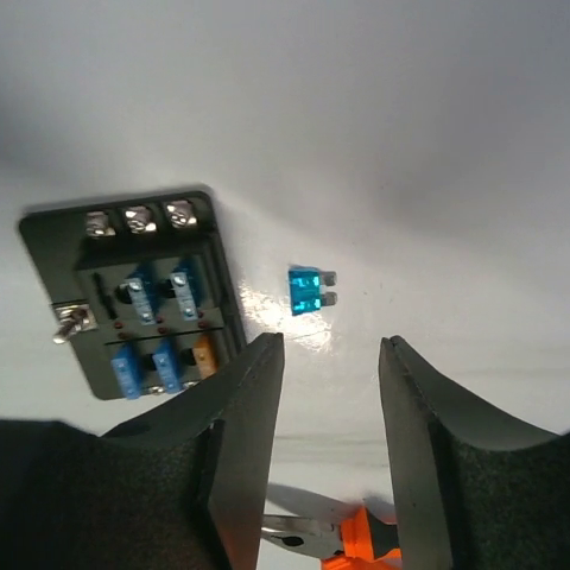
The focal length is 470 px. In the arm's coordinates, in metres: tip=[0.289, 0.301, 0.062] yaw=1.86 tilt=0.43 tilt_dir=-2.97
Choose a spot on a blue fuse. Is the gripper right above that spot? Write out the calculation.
Blue fuse: pixel (126, 368)
Spot straight below the gripper: (320, 290)
Gap right in the image ≈ -0.070 m
Gap up in the image ≈ -0.017 m
Image right, in the arm's axes = (cos(yaw), sin(yaw)) = (cos(1.86), sin(1.86)) = (-0.285, 0.958)
Image up, in the arm's axes = (-sin(yaw), cos(yaw)) = (-0.958, -0.285)
Move = gap right × image right + gap up × image up = -0.070 × (-0.285, 0.958) + (-0.017) × (-0.958, -0.285) = (0.036, -0.062) m
Goal = tip + move = (0.289, 0.301) + (0.036, -0.062) = (0.325, 0.239) m
Length of the move = √(0.036² + (-0.062)²) = 0.072 m
Lined up (within 0.02 m)? 0.072 ≥ 0.02, so no
